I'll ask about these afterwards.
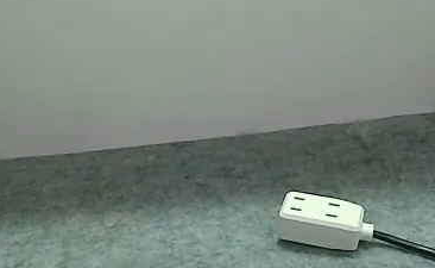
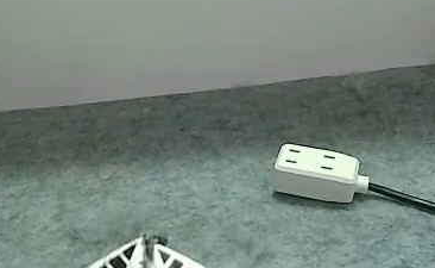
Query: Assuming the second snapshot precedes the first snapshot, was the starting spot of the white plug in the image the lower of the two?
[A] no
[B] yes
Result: [A]
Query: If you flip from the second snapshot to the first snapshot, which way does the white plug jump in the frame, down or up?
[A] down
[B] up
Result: [A]
